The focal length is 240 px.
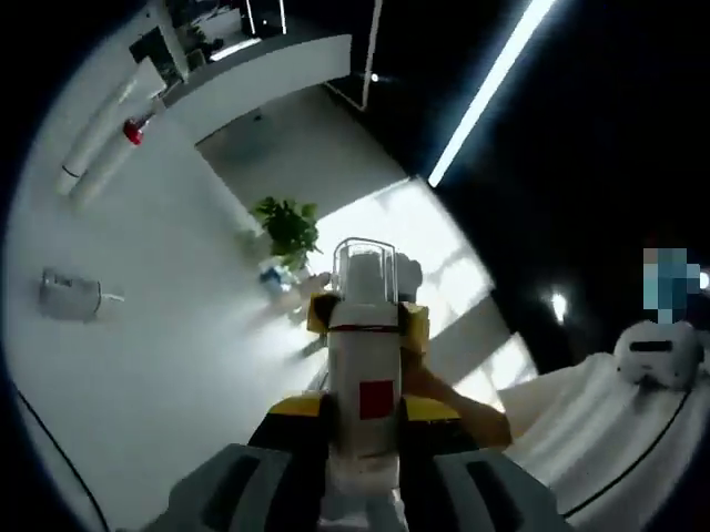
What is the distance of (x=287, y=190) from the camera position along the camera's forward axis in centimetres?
240.5

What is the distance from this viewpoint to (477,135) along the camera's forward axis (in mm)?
1719

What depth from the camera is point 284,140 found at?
8.009ft

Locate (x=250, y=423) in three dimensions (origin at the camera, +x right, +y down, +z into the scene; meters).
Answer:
(-0.190, 0.223, 0.307)

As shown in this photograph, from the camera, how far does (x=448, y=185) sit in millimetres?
2451

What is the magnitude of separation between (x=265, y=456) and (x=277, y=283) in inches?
39.63

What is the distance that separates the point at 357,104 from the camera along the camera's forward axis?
2569 millimetres

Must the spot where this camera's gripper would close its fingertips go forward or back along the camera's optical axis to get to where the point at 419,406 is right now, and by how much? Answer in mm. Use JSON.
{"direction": "back", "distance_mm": 31}

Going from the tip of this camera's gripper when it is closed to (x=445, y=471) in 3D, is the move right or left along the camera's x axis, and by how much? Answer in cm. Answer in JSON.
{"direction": "right", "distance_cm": 2.6}

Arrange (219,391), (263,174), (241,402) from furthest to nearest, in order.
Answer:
(263,174)
(241,402)
(219,391)

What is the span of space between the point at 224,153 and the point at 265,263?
248.6 cm

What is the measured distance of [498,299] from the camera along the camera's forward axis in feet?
8.230

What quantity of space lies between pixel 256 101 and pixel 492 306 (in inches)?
141.08

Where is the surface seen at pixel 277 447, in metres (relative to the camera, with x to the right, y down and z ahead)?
(-0.030, 0.053, 0.062)

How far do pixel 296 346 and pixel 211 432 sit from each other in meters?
0.661

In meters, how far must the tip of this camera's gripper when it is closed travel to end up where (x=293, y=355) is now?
0.715

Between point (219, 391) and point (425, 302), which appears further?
point (425, 302)

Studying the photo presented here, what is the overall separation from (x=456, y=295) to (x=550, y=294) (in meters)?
1.140

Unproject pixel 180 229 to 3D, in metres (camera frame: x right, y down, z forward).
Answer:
(-0.432, -0.137, 0.410)

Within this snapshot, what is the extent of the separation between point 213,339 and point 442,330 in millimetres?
2306

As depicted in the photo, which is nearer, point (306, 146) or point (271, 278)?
point (271, 278)

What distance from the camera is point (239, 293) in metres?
0.614

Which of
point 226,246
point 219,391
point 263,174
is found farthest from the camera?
point 263,174

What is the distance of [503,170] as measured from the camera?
1760 mm

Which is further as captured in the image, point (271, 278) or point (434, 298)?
point (434, 298)

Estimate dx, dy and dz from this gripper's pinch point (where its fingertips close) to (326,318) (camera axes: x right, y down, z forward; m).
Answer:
(-0.015, -0.037, -0.018)

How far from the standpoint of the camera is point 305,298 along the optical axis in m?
1.010
